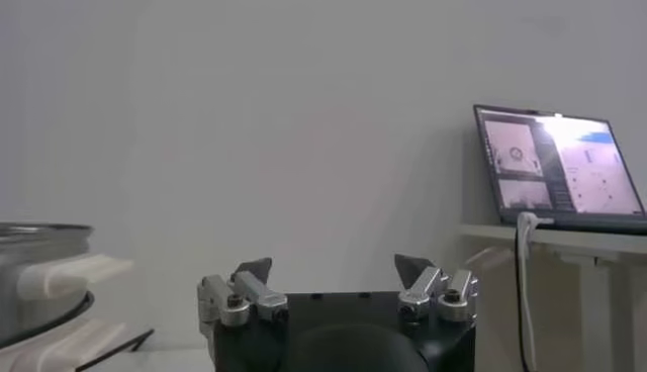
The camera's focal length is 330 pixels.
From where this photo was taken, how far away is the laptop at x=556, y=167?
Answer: 70.5 centimetres
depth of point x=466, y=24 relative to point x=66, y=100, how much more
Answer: 20.4 centimetres
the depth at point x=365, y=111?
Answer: 70.2 centimetres
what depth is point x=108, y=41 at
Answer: 58.7 centimetres
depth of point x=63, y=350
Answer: 25.1 centimetres
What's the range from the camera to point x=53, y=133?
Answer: 56.4 centimetres
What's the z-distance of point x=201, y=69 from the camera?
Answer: 62.5 centimetres
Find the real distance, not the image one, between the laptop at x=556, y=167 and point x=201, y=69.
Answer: 75.3 centimetres
